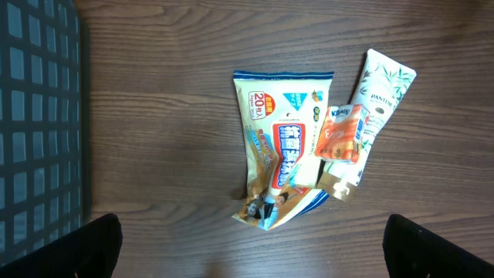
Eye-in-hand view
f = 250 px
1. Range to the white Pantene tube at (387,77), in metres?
0.342 metres
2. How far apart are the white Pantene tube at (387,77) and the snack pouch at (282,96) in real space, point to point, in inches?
5.9 inches
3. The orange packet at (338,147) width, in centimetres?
5.0 centimetres
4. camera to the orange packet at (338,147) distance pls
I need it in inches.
12.9 inches
